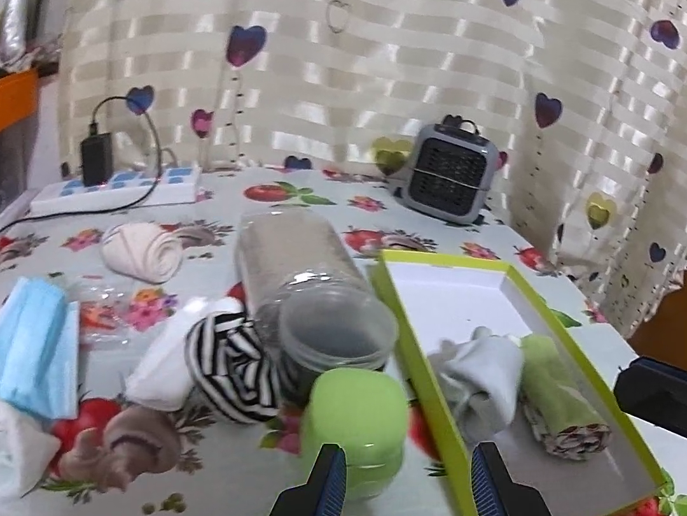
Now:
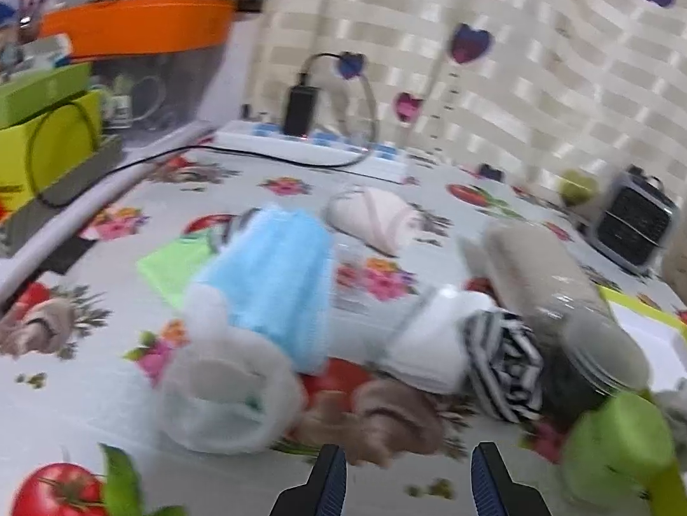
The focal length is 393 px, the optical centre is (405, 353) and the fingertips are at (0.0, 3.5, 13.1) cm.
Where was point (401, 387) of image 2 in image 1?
[142, 412]
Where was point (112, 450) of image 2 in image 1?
out of view
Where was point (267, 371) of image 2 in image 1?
[6, 427]
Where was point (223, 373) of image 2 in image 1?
out of view
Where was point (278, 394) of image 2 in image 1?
[16, 444]
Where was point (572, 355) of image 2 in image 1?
[287, 341]
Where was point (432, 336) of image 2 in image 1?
[165, 357]
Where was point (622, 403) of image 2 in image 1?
[324, 382]
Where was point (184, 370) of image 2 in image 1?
out of view
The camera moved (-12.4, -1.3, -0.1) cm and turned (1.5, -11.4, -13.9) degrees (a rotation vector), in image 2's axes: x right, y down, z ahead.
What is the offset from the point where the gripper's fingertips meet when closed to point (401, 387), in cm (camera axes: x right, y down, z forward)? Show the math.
In image 1: (142, 412)
Lens distortion: too large to triangulate
Estimated depth ≈ 23.6 cm
Right of the camera = (x - centre x) * depth / focal length = (401 - 405) * 23.6 / 393 = -0.2 cm
Down from the camera = (y - centre y) * depth / focal length = (387 - 353) * 23.6 / 393 = 2.0 cm
Offset = (right, down, depth) - fingertips = (-0.2, 2.0, 23.6) - (0.0, 3.5, 13.1) = (-0.2, -1.5, 10.5) cm
Between the fingers? no
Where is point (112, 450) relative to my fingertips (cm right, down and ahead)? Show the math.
In image 1: out of view, so can't triangulate
Estimated depth ≈ 15.1 cm
Right of the camera ≈ -14.6 cm
Down from the camera ≈ 4.8 cm
Offset = (right, down, depth) - fingertips = (-14.6, 4.8, 15.1) - (0.0, 3.5, 13.1) = (-14.6, 1.3, 2.0) cm
Between the fingers? no
